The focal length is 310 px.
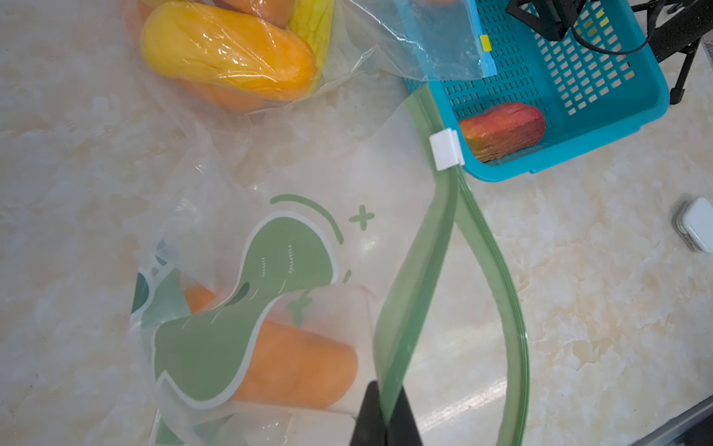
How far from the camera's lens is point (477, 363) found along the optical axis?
324 millimetres

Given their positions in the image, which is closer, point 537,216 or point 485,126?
point 485,126

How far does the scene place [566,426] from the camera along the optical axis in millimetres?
325

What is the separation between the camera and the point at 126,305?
29.4 centimetres

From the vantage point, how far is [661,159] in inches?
16.31

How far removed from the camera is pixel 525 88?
38.8cm

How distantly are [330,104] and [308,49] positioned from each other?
109 millimetres

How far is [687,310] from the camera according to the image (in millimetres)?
373

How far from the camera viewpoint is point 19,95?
1.030 feet

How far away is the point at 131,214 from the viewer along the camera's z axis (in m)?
0.308

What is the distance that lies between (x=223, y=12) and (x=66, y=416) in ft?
1.036

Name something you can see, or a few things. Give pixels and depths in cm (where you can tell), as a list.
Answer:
- reddish fruit [502, 129]: 32.1 cm
- white slider [447, 147]
- zip-top bag [243, 327]
- orange fruit [292, 366]
- small white box [703, 223]: 38.2 cm

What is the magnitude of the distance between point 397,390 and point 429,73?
0.230 meters

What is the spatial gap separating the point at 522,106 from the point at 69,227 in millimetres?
453

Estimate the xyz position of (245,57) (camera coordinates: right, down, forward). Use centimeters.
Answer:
(-7.4, -10.6, 22.2)

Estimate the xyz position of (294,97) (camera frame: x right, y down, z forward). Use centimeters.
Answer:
(-4.8, -9.5, 25.9)

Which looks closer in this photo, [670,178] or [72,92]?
[72,92]

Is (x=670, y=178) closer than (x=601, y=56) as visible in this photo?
No
